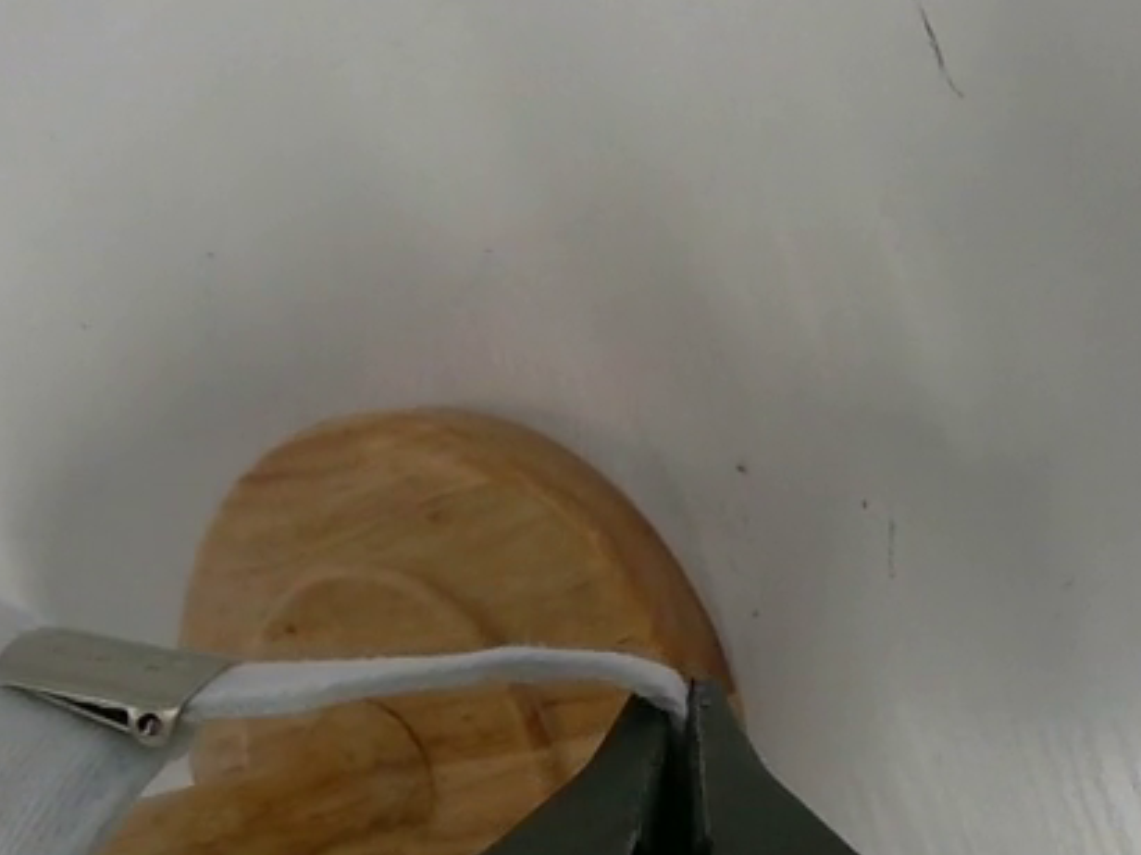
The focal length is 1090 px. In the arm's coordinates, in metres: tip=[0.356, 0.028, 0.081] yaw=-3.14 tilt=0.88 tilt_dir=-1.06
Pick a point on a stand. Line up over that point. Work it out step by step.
Stand: at (420, 620)
Going straight down, the gripper lands at: (860, 617)
Error right in the image ≈ -0.086 m
Error up in the image ≈ -0.005 m
Image right, in the arm's axes = (cos(yaw), sin(yaw)) = (cos(-3.14), sin(-3.14)) = (-1.000, -0.002)
Image up, in the arm's axes = (-sin(yaw), cos(yaw)) = (0.002, -1.000)
Move = error right · image right + error up · image up = -0.086 · (-1.000, -0.002) + (-0.005) · (0.002, -1.000) = (0.086, 0.005) m
New position = tip + move = (0.356, 0.028) + (0.086, 0.005) = (0.442, 0.033) m
Distance to move = √(0.086² + 0.005²) = 0.086 m
Lined up already (within 0.02 m)? 0.086 ≥ 0.02, so no
